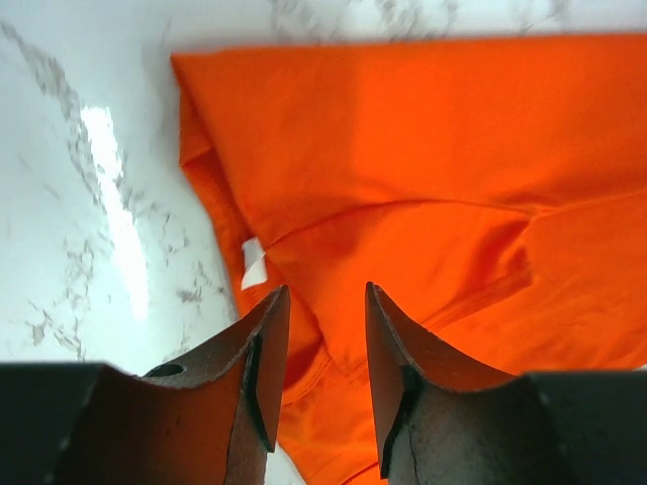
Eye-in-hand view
Input: What's the sideways correction so the jaws line up with the small white tag at pixel (255, 275)?
1) 37 millimetres right
2) 37 millimetres left
Output: 2) 37 millimetres left
Input: How much further along its pointing direction must the tool tip go to reach the level of the orange cloth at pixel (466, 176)?
1) 61 millimetres
2) 102 millimetres
Output: 2) 102 millimetres
Input: if the hand moves 90 millimetres straight ahead, does it still fall short of the small white tag at pixel (255, 275)
1) Yes
2) No
Output: 2) No
Input: How far laterally do the gripper fingers have to travel to be aligned with the orange cloth?
1) 84 millimetres left
2) 84 millimetres right
Output: 2) 84 millimetres right
